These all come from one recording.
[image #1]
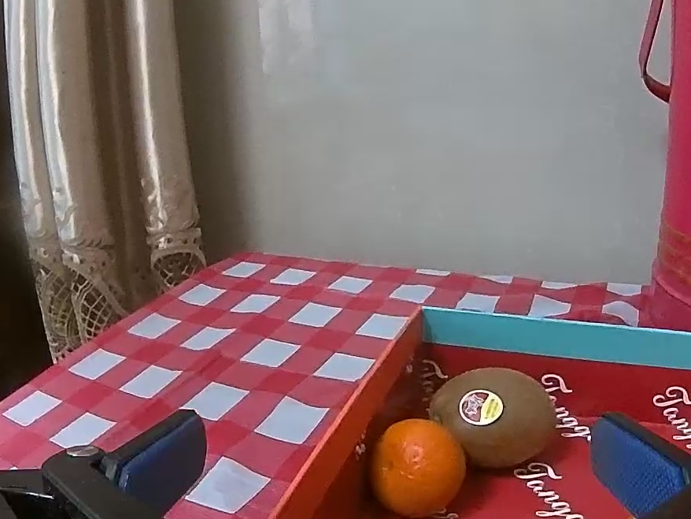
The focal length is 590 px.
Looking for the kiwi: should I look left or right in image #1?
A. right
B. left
A.
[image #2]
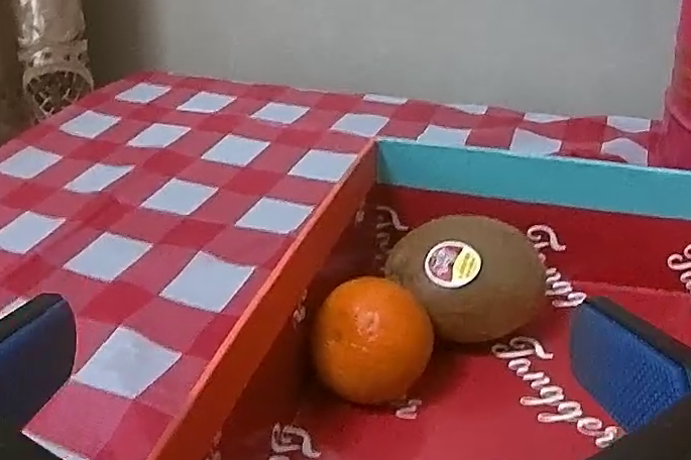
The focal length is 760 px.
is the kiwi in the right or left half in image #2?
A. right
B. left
A.
